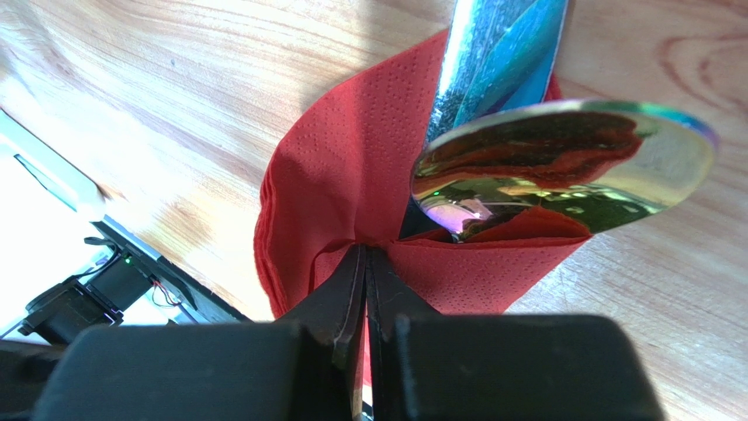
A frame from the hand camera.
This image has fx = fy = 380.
For the shiny utensil at x=603, y=161 to line up with the gripper, a person would need to move it in this view to the left.
The red paper at x=336, y=185, compared to the shiny utensil at x=603, y=161, appears on the left side in the image.
toward the red paper at x=336, y=185, the camera-relative depth direction for the shiny utensil at x=603, y=161: farther
